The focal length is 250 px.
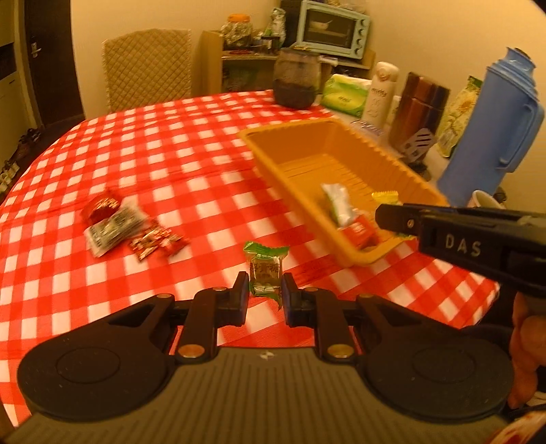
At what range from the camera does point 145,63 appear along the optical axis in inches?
36.35

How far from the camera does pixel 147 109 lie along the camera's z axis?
57.8 centimetres

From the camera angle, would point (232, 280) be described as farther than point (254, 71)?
No

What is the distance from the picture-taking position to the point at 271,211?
34.8 cm

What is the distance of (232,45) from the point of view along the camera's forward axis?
3.431 feet

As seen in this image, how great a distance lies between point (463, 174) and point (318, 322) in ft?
1.603

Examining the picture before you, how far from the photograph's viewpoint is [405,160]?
0.498 meters

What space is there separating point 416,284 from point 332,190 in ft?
0.575

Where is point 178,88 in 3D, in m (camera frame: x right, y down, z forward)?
(-0.423, -0.617, 1.073)

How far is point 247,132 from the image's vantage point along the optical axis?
37.0 centimetres

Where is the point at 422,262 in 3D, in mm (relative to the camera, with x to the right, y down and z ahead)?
(220, 66, 305)

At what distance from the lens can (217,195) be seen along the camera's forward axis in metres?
0.362

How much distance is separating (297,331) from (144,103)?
1.205 metres

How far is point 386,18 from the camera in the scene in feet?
3.116

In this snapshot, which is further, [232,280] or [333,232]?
[232,280]

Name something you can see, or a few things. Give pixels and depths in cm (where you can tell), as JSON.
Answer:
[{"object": "red checked tablecloth", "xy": [164, 164], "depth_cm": 40.6}, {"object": "tray", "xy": [259, 150]}, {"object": "blue thermos", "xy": [491, 123]}, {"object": "red packet", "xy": [101, 207], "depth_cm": 28.8}, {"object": "green candy packet", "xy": [266, 272], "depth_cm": 14.7}, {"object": "grey packet", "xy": [114, 232], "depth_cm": 27.1}]

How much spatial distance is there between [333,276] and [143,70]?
1.181m

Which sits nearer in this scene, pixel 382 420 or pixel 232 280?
pixel 382 420
